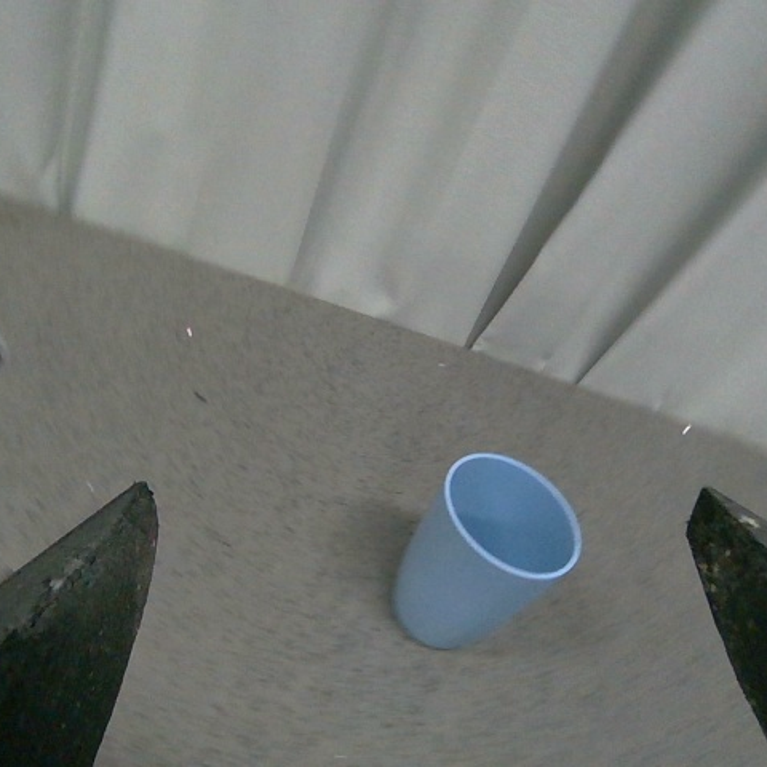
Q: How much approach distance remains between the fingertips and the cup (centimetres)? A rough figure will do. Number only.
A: 21
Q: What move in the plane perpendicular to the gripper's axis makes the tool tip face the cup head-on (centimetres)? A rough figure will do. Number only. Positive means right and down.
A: [7, 20]
